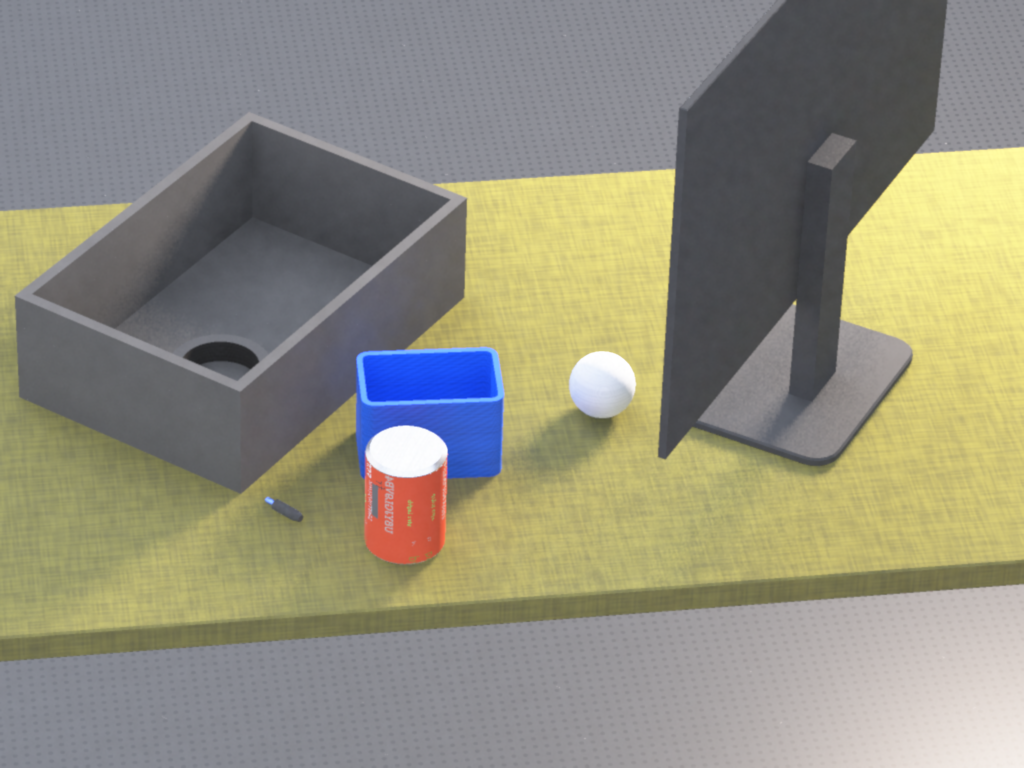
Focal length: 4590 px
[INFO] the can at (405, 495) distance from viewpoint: 14 feet
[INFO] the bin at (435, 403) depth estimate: 14 feet
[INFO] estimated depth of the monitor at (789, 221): 14 feet
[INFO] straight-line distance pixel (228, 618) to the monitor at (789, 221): 2 feet
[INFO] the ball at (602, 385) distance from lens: 14 feet
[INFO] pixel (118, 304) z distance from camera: 15 feet
